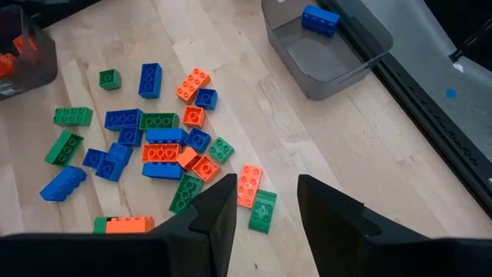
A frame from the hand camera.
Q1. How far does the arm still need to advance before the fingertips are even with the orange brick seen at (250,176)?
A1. Approximately 25.5 centimeters.

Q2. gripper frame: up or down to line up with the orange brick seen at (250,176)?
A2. Down.

